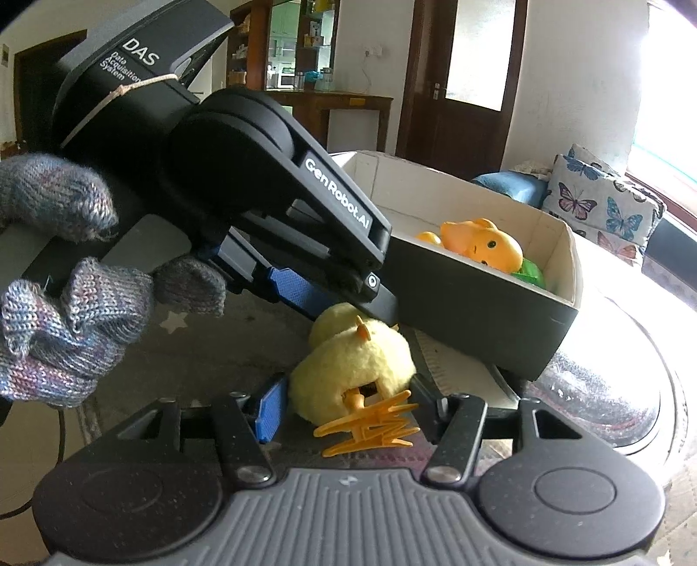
Seen from the camera, which is farther off, the spot at pixel column 465, row 49 or the spot at pixel column 532, row 164?
Answer: spot at pixel column 465, row 49
How far would I have to move to get from the spot at pixel column 252, row 46 to the spot at pixel column 321, row 349 in a straight line, in m? Roughly is fine.
Answer: 4.4
Work out whether the spot at pixel column 335, row 261 or the spot at pixel column 577, row 195 is the more distant one.
Answer: spot at pixel column 577, row 195
I'd like the distance from the camera to the spot at pixel column 304, row 75. Give it in m. Roughly is fine.
Answer: 2.2
From where the camera is, is the spot at pixel column 252, row 46 the more distant one compared to the spot at pixel column 321, row 349? Return a boolean.
Answer: True
